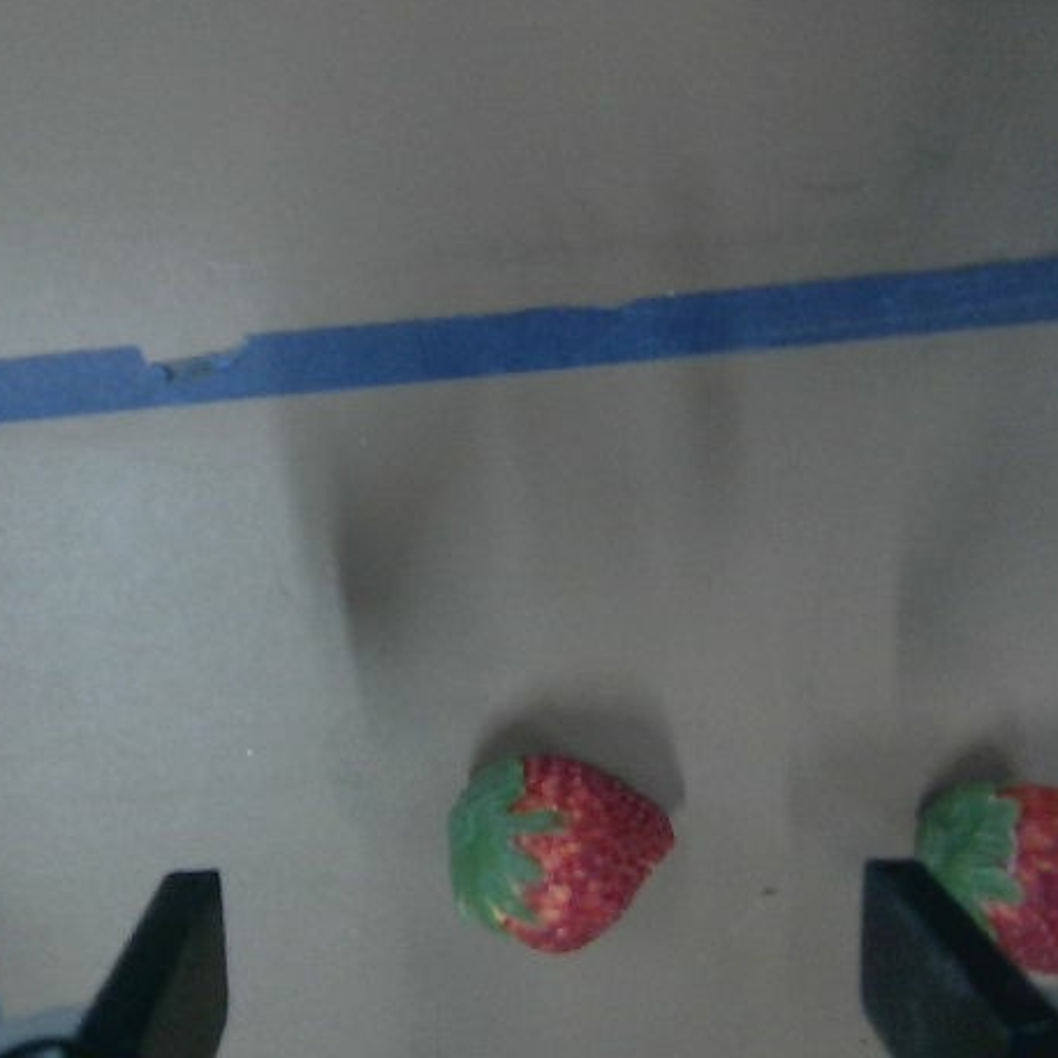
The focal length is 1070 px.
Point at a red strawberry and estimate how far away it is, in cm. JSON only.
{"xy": [556, 843], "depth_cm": 16.7}
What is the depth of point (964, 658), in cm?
18.4
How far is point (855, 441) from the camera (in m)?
0.170
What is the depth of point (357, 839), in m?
0.192
